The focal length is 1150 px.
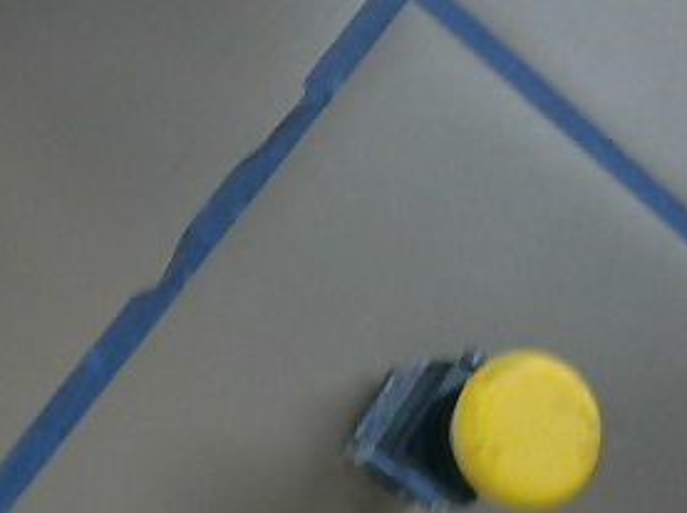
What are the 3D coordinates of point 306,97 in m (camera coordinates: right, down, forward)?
(-0.012, -0.048, 0.354)

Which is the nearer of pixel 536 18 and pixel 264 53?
pixel 264 53

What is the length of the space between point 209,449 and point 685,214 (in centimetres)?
18.1

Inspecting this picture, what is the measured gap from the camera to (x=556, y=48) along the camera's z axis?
0.388 metres

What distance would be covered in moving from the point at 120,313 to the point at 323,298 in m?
0.062

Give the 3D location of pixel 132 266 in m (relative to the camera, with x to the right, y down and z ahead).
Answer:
(-0.060, 0.003, 0.328)

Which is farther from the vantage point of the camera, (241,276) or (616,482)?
(616,482)

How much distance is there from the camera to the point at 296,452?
1.104ft

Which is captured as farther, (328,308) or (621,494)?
(621,494)

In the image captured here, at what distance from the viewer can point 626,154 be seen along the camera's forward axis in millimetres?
391

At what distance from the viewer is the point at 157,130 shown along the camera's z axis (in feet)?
1.102

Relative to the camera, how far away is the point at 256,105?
1.142 ft

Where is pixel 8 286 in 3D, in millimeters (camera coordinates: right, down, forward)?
(-93, 8, 314)

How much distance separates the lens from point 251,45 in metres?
0.350

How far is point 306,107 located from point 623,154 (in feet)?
0.363

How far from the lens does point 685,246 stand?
394mm

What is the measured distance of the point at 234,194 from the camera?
34.1cm

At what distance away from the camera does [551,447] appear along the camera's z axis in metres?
0.268

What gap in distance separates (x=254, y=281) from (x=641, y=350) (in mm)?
132

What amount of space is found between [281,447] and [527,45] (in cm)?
15.4

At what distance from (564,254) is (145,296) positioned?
5.41 inches
